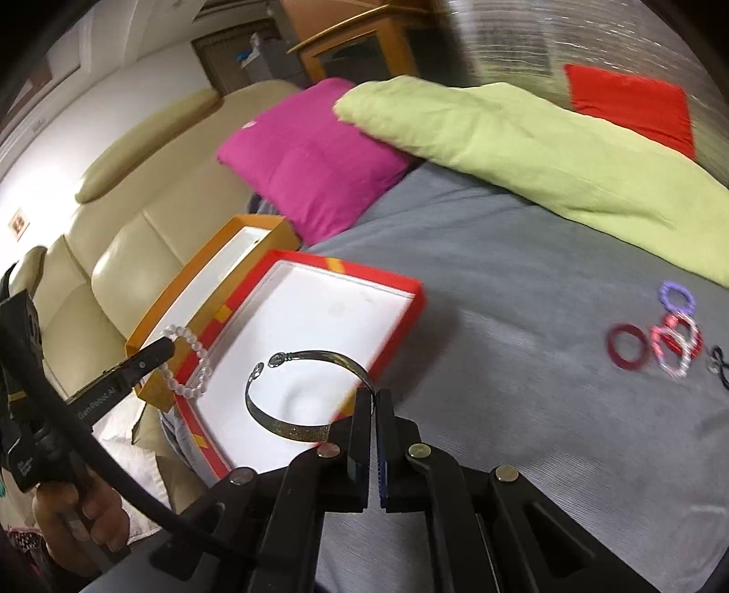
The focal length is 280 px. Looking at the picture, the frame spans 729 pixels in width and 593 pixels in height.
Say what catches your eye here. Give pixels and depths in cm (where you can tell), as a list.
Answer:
- grey blanket (524, 319): 23.8 cm
- dark metal cuff bangle (292, 413)

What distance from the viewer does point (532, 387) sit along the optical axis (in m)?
0.199

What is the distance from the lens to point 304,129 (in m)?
0.418

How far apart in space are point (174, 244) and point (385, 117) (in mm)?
485

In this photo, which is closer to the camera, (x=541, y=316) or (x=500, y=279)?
(x=541, y=316)

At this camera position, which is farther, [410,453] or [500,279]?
[500,279]

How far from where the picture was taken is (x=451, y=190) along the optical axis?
1.316ft

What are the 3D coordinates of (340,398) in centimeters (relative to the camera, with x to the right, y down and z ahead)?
(-2.6, 6.9, 24.5)

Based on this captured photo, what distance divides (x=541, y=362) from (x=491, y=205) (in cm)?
24.7

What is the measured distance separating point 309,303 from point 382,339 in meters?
0.117

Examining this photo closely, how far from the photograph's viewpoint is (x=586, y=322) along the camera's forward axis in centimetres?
21.1

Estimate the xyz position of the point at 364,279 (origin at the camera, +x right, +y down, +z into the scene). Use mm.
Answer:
(-6, -47, 316)

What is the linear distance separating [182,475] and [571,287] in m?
0.560

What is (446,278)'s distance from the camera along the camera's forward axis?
11.75 inches

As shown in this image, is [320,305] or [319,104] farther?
[319,104]

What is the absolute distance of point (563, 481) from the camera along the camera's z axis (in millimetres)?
143

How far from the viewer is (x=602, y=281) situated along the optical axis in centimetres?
22.6

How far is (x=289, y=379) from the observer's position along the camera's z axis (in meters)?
0.277
